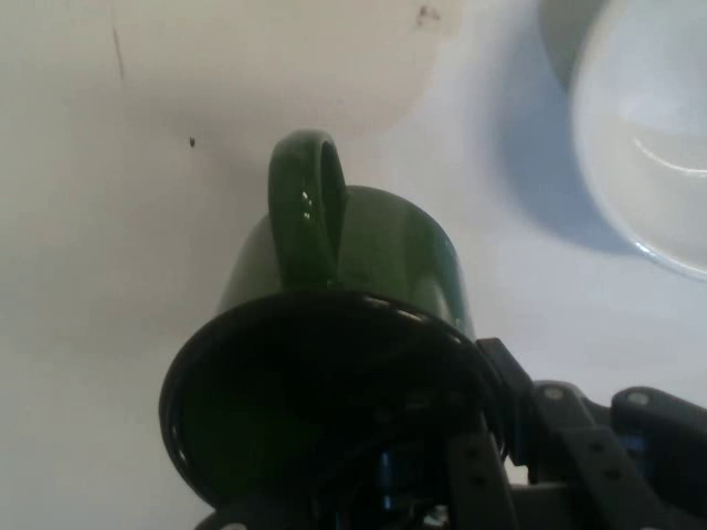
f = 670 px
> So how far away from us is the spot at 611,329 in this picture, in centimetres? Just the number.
34.6
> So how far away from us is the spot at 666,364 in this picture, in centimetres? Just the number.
34.9
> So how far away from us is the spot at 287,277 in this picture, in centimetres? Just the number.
14.5
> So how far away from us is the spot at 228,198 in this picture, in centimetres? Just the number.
34.6
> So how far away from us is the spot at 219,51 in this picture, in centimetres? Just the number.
32.1
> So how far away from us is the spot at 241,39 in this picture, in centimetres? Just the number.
31.7
